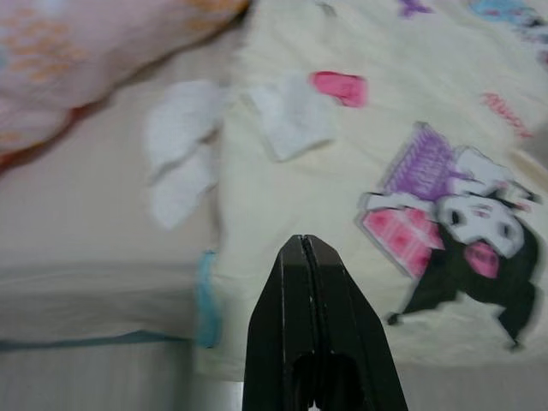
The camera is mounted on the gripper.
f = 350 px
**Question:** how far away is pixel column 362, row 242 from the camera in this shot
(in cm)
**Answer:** Around 33.1 centimeters.

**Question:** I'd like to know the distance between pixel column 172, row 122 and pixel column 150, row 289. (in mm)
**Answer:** Around 182 millimeters.

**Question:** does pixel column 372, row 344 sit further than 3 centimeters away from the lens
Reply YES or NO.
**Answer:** YES.

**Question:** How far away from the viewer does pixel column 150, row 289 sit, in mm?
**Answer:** Around 357 millimeters.

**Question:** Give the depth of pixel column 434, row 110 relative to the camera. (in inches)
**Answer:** Around 18.1 inches.

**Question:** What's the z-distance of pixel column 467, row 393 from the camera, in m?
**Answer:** Around 0.802 meters.

